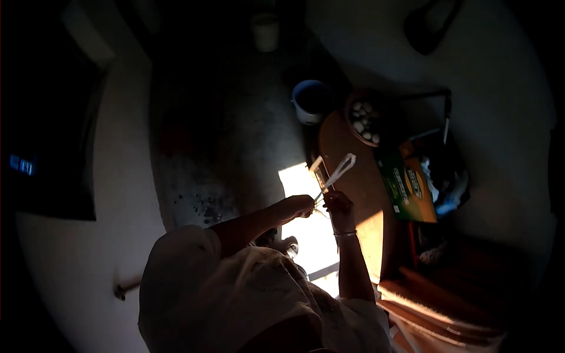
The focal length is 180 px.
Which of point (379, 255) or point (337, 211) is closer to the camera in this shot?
point (337, 211)

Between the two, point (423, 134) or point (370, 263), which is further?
point (370, 263)

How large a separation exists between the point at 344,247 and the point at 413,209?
0.491 meters

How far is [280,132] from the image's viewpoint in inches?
55.63

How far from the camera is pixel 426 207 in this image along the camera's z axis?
0.553 meters

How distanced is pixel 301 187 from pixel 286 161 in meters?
0.238

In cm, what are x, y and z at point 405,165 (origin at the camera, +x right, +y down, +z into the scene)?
(49.5, -2.4, 63.9)

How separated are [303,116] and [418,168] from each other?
2.976ft

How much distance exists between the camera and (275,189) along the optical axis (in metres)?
1.362

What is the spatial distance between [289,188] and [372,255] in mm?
782

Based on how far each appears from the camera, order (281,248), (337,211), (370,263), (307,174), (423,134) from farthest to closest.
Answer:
(307,174)
(281,248)
(370,263)
(423,134)
(337,211)

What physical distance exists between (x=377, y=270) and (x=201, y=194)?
1323 millimetres

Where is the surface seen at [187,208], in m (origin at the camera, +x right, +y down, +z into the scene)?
(-0.806, 0.298, 1.278)

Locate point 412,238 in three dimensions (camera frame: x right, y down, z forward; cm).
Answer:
(65.2, 35.2, 72.5)

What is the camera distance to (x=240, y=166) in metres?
1.364

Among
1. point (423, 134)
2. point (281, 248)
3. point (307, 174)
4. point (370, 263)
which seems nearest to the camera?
point (423, 134)

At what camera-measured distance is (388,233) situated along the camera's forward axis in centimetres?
81.3

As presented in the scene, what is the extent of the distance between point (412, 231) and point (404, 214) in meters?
0.127

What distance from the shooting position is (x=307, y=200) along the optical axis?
0.458 meters

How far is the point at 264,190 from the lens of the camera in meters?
1.351

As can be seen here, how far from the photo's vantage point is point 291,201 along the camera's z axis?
446mm

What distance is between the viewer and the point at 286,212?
44.5 centimetres

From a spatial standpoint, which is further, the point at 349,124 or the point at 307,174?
the point at 307,174
